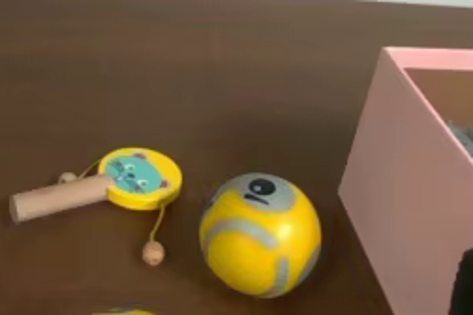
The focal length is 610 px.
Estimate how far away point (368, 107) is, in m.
0.343
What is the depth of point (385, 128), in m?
0.325
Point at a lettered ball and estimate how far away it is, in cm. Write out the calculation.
Location: (261, 227)
Endpoints: (210, 201), (310, 268)
Size in the image = sqrt((310 - 210)**2 + (268 - 201)**2) = 120 px
Physical size ~ 5.4 cm
Depth = focal length * physical size / size in the image = 610 * 5.4 / 120 = 27.4 cm
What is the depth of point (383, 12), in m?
0.618
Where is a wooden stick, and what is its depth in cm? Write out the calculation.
Location: (51, 199)
Endpoints: (10, 210), (110, 184)
Size in the image = sqrt((110 - 10)**2 + (210 - 184)**2) = 103 px
Physical size ~ 5.7 cm
Depth = focal length * physical size / size in the image = 610 * 5.7 / 103 = 33.8 cm
